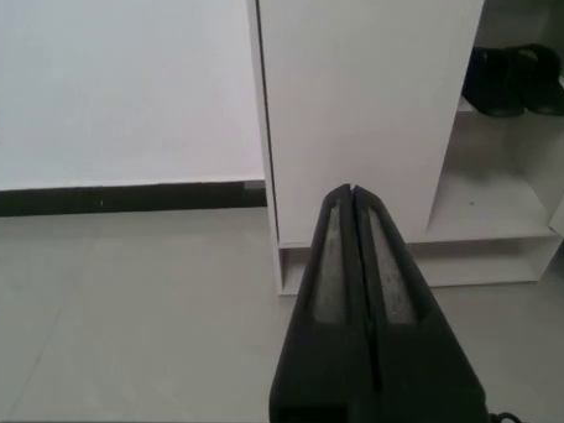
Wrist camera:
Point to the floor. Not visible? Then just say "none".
[109, 323]
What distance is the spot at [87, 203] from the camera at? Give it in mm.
919 millimetres
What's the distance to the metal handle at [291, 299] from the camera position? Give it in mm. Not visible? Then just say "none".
none
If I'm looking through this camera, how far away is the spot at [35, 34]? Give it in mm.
701 millimetres
